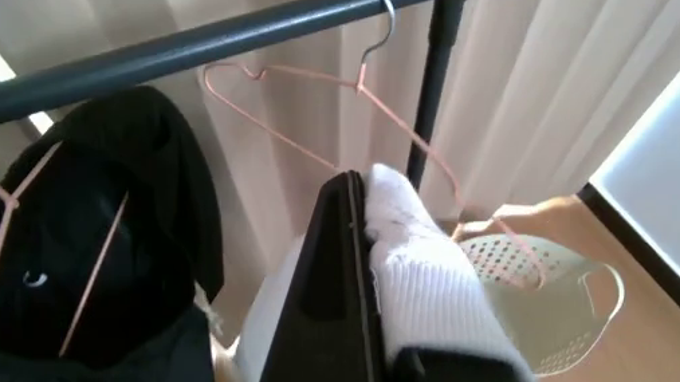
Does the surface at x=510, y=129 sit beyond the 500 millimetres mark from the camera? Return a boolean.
true
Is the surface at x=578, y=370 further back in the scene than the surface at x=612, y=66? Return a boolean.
true
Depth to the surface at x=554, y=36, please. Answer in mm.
894
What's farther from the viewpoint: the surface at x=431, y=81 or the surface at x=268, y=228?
surface at x=268, y=228
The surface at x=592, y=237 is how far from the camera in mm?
1612
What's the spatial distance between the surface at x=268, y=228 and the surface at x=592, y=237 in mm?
1252
